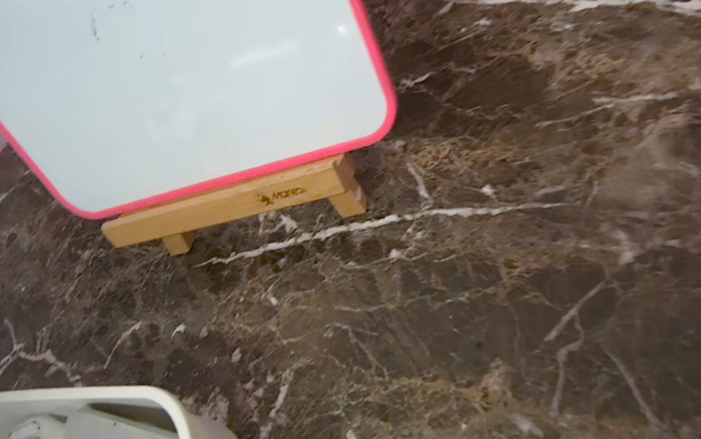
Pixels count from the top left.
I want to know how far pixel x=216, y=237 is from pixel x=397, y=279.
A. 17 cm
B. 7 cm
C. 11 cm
A
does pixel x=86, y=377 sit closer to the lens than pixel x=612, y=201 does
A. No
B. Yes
A
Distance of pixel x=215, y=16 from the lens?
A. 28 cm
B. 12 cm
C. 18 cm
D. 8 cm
A
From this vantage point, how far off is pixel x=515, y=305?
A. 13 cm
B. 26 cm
B
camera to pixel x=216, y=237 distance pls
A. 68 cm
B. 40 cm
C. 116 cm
B
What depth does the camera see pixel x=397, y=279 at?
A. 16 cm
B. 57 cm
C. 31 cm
C
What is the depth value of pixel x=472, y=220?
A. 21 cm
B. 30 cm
B
